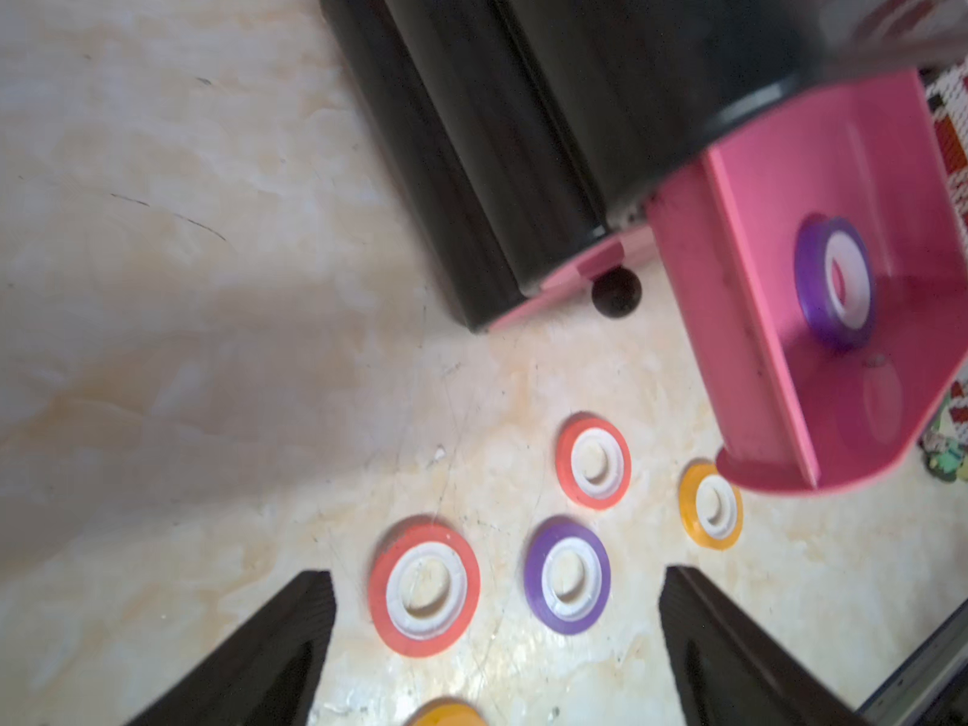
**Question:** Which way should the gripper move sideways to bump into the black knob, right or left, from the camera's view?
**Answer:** right

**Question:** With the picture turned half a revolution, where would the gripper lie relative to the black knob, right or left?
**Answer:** right

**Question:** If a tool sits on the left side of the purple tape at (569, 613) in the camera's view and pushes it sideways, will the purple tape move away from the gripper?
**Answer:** yes

